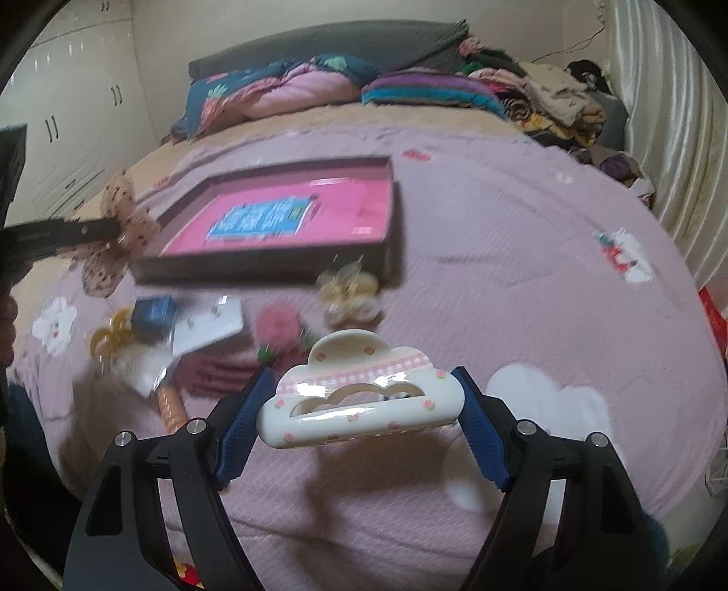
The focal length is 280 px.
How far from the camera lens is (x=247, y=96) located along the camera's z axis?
38.08 inches

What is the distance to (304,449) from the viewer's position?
14.2 cm

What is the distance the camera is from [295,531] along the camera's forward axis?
11.1 cm

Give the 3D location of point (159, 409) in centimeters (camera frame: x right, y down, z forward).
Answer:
(-14.9, 8.2, 15.4)

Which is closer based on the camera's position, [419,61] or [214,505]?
[214,505]

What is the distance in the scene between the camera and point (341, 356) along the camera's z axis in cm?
10.5

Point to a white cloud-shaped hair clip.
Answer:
(359,400)

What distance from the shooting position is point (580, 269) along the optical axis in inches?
8.59

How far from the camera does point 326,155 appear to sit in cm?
46.3

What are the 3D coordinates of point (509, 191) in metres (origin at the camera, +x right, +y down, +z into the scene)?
(0.202, -0.147, 0.324)

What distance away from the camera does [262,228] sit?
29.9 cm

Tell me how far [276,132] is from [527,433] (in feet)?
3.177

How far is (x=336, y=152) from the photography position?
0.472 meters

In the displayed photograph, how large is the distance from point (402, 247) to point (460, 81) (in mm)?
1170

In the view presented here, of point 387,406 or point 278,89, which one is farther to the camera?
point 278,89

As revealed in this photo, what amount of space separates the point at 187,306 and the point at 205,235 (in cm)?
12.6

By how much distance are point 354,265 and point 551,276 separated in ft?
0.591

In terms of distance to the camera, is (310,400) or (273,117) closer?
(310,400)
